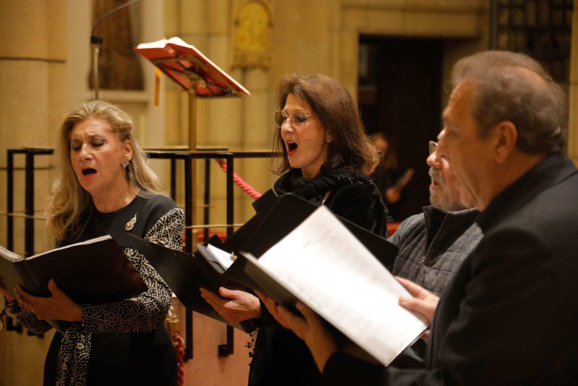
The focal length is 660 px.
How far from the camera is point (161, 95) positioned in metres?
6.41

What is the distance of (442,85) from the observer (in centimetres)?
780

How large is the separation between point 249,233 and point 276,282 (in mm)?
880

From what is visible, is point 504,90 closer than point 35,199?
Yes

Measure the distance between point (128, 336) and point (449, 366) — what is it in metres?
1.47

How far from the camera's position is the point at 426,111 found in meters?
8.02

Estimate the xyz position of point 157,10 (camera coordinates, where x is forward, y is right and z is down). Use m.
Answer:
(6.21, -1.23, -1.70)

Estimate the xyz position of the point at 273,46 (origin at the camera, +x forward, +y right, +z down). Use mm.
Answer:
(6594, -157, -1450)

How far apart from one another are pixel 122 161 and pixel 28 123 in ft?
6.47

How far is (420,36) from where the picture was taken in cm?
728

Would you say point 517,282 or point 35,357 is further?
point 35,357

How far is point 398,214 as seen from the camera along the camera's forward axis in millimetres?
6668

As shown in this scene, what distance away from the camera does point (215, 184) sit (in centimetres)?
641

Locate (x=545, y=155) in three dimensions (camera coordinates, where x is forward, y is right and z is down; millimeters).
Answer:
(1271, 492, -72)

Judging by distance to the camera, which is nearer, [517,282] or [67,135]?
[517,282]

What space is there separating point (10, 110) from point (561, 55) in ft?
17.6

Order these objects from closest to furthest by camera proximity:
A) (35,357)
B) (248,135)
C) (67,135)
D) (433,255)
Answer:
1. (433,255)
2. (67,135)
3. (35,357)
4. (248,135)

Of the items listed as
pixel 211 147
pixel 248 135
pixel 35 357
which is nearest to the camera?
pixel 35 357

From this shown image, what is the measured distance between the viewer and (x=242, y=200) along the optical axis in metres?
6.48

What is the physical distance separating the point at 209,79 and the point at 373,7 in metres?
3.20

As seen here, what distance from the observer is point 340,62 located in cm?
683

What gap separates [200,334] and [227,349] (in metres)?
0.16

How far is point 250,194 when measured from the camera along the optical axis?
13.0ft
